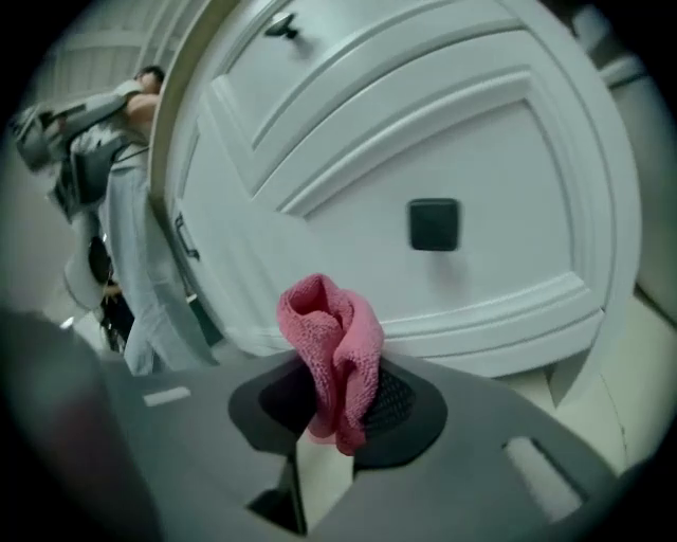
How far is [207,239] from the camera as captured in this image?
25.0 centimetres

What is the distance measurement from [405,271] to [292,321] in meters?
0.089

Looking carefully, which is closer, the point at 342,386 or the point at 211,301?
the point at 342,386

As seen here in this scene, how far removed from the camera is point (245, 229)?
181 mm

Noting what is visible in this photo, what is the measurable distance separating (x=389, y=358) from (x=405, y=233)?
82mm

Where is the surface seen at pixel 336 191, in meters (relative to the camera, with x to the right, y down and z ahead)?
(-0.002, -0.058, 0.113)

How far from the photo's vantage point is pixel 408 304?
0.425 feet

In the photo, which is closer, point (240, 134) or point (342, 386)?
point (342, 386)

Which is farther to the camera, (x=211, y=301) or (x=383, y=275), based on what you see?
(x=211, y=301)

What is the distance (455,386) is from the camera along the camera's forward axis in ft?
0.164

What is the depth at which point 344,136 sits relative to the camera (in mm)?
89

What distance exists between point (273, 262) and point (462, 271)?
0.617 ft

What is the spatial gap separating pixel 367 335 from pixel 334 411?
2.00 inches

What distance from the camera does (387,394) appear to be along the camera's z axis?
66mm

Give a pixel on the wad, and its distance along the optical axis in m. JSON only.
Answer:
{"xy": [333, 355], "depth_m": 0.079}

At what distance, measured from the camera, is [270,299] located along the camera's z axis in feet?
0.737

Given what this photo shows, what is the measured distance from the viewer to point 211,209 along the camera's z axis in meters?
0.204

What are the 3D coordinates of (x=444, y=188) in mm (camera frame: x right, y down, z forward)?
(66, -50, 84)
